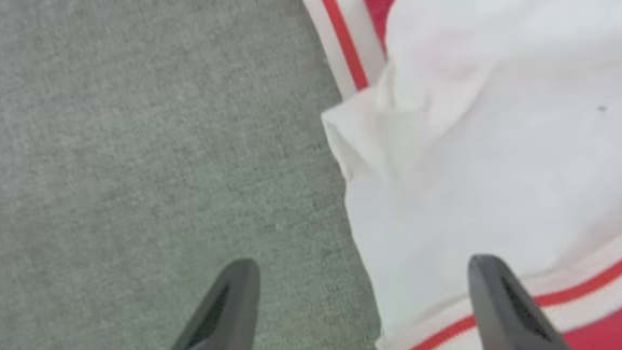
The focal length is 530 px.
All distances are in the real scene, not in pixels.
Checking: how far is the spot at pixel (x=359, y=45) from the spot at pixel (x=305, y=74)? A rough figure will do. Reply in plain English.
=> The distance separating the spot at pixel (x=359, y=45) and the spot at pixel (x=305, y=74) is roughly 2 centimetres.
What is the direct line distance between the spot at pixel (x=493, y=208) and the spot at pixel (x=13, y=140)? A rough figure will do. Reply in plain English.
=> Between the spot at pixel (x=493, y=208) and the spot at pixel (x=13, y=140), the distance is 14 centimetres.
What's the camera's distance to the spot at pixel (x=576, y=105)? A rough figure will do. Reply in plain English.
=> The z-distance from the camera to the spot at pixel (x=576, y=105) is 14 centimetres.
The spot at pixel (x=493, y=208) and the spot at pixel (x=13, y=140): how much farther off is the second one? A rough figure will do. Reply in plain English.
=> The depth gap between the spot at pixel (x=493, y=208) and the farther spot at pixel (x=13, y=140) is 3 centimetres.
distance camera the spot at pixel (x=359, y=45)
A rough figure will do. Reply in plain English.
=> The camera is separated from the spot at pixel (x=359, y=45) by 15 centimetres.
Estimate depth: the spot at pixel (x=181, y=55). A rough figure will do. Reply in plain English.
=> The distance from the camera to the spot at pixel (x=181, y=55) is 16 centimetres.
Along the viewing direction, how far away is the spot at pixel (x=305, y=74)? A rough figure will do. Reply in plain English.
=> From the look of it, the spot at pixel (x=305, y=74) is 16 centimetres from the camera.
